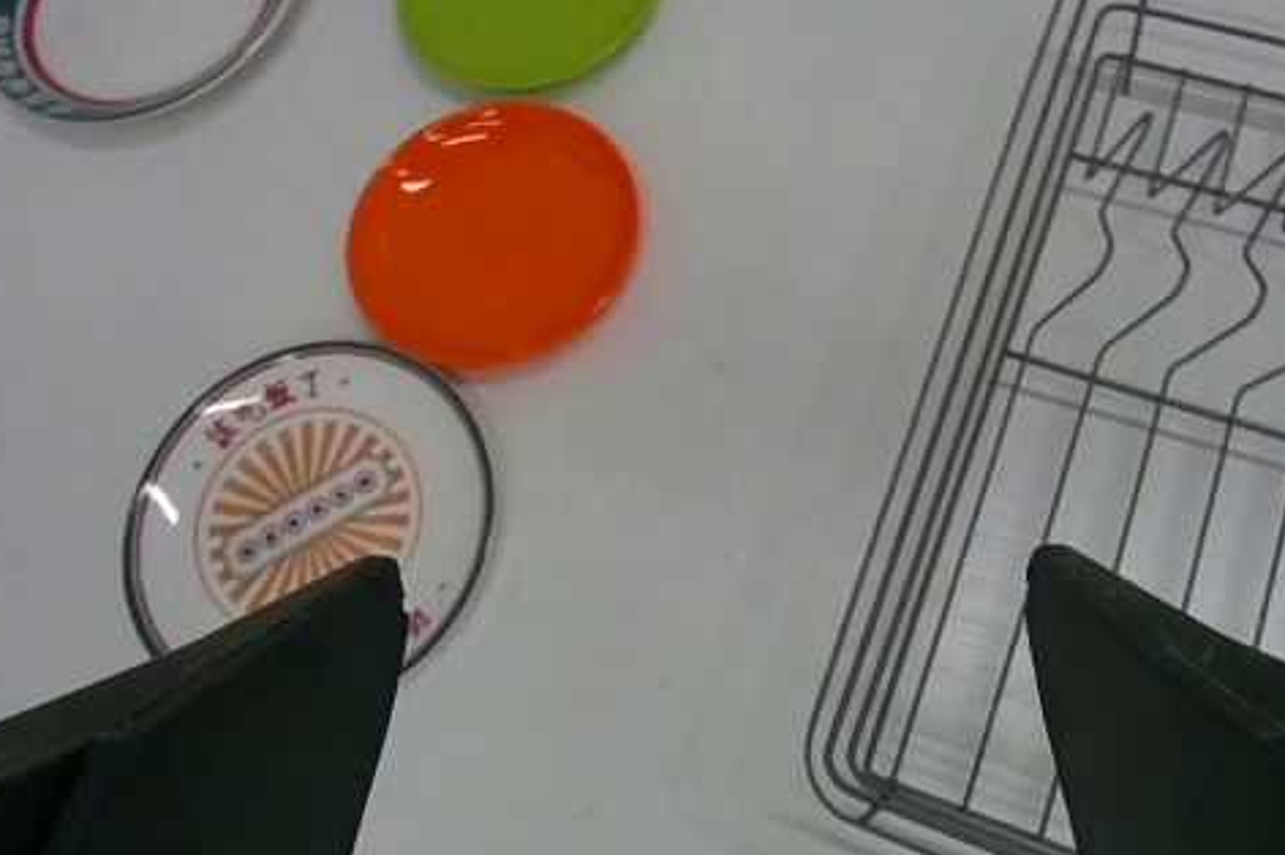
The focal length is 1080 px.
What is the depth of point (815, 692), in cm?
45.8
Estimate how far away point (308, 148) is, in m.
0.582
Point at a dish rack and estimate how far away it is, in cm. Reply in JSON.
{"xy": [1275, 352], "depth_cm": 48.5}
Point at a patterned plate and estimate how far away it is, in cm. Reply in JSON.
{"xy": [325, 456], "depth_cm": 51.7}
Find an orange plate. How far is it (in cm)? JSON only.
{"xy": [494, 230], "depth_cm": 54.4}
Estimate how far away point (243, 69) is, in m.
0.606
